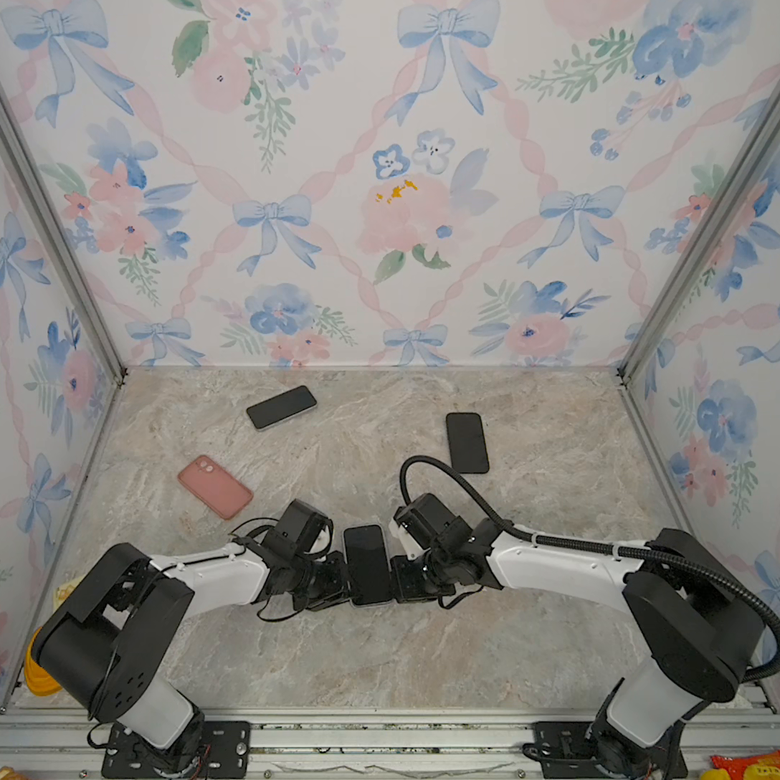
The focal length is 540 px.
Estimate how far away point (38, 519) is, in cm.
95.8
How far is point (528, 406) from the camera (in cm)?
117.4
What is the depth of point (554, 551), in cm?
57.7
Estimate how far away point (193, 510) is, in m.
1.010
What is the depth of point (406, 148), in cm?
89.5
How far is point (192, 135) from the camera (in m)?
0.880
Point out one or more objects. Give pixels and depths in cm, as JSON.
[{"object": "aluminium rail frame", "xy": [310, 768], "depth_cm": 74.5}]
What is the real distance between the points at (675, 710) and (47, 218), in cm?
115.7
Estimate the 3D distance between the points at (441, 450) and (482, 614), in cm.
33.6
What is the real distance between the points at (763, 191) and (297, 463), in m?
0.930
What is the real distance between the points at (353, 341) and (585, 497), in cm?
58.0
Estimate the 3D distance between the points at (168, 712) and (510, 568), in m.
0.421
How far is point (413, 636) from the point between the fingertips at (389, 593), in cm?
7.6
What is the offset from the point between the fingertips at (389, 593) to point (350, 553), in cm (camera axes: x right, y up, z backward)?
-6.5, 5.2, -5.6
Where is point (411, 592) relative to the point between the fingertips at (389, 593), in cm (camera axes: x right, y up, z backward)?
2.4, 3.2, 9.8
